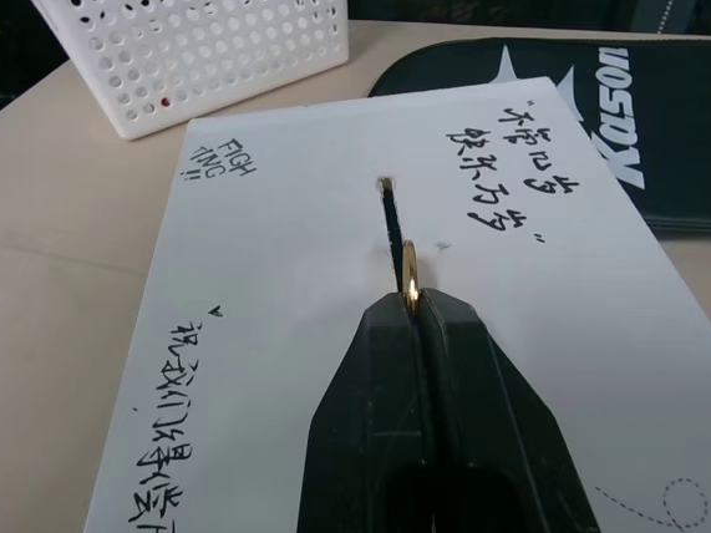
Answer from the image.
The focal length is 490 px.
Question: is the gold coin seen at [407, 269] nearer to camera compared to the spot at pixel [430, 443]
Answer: No

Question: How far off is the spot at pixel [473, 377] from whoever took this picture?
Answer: It's 0.068 m away.

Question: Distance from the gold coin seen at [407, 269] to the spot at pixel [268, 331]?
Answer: Best guess: 0.034 m.

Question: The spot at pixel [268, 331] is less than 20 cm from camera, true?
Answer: Yes

